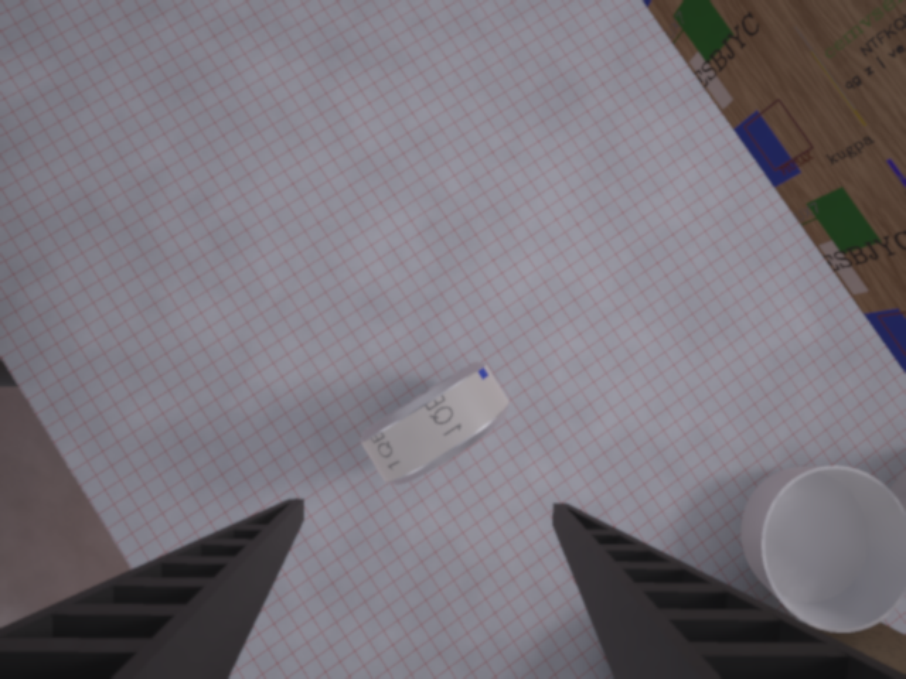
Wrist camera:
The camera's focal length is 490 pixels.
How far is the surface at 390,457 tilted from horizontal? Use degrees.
45 degrees.

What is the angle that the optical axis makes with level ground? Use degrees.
84 degrees.

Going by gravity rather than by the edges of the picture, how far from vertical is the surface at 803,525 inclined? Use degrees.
90 degrees.

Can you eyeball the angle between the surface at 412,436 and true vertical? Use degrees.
72 degrees.

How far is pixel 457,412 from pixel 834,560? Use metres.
0.30 m.

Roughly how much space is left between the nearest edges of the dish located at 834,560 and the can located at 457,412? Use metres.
0.18 m.

